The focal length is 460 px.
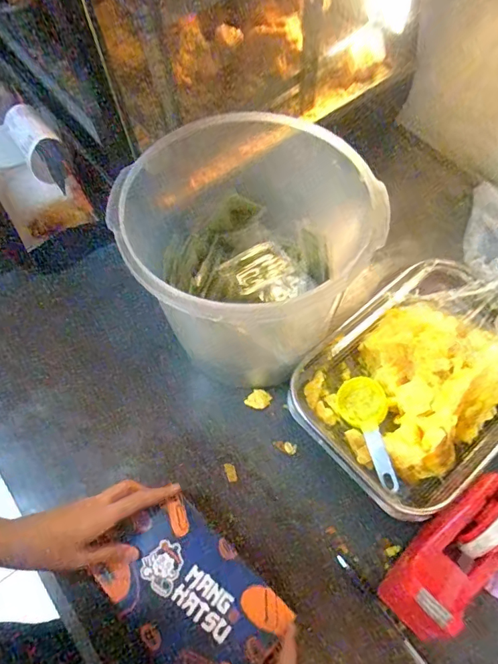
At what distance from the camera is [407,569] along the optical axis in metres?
0.439

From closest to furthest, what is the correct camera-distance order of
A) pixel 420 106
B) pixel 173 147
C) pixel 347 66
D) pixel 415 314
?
pixel 173 147, pixel 415 314, pixel 347 66, pixel 420 106

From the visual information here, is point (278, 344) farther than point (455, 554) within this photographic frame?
Yes

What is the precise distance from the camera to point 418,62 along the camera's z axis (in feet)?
2.222

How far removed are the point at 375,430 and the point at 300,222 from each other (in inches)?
10.66

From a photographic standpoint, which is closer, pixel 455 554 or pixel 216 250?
pixel 455 554

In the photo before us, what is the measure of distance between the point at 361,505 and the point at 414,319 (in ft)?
0.740

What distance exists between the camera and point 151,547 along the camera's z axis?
45.2 centimetres

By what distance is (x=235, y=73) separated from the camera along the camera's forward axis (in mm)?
643

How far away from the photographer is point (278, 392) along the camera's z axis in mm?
578

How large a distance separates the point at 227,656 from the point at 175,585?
0.250ft

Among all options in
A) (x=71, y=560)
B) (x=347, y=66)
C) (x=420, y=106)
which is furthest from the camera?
(x=420, y=106)

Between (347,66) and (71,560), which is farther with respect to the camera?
(347,66)

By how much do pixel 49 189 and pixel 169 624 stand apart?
58.7cm

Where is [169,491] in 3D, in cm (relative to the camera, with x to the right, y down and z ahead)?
(-8.2, 16.4, 47.3)

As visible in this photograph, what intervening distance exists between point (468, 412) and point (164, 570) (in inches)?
14.52

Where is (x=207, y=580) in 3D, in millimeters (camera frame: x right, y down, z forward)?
(-39, 237, 438)

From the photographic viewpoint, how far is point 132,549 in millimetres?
447

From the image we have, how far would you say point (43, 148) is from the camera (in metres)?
0.618

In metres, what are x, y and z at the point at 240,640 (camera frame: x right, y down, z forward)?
(-0.007, 0.281, 0.416)

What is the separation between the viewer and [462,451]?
52.6 cm

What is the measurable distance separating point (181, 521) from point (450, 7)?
2.404 feet

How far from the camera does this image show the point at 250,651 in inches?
16.17
